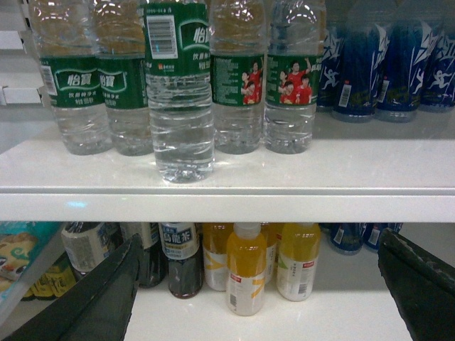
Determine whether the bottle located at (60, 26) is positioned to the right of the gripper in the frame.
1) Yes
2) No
2
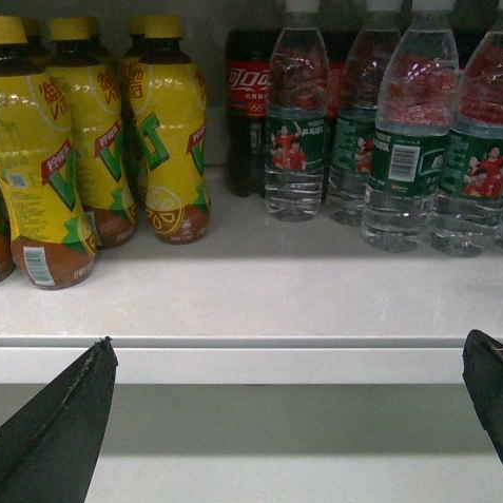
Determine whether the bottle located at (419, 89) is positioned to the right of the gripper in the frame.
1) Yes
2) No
1
